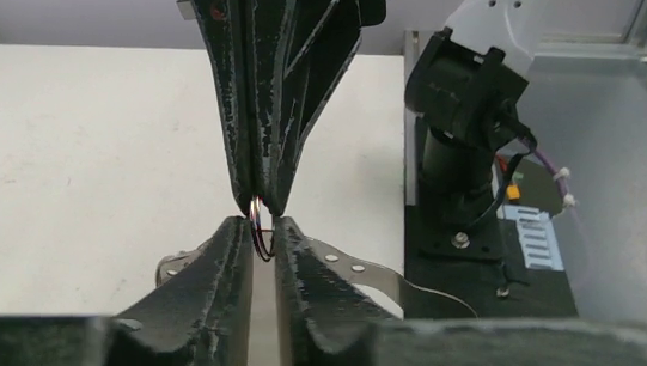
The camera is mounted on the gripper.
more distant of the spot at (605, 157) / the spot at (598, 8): The spot at (598, 8).
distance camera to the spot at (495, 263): 455 millimeters.
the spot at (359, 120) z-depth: 604 millimeters.
